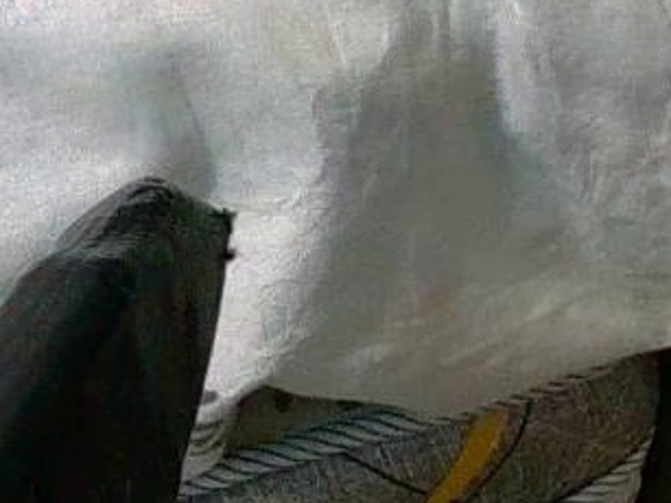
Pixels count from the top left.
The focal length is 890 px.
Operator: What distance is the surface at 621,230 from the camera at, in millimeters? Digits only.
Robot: 227
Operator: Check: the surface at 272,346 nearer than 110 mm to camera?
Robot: No.
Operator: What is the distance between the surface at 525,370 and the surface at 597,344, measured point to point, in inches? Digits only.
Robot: 0.9
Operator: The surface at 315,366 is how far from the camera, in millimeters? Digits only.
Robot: 219
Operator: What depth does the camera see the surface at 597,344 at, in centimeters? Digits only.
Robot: 25.5
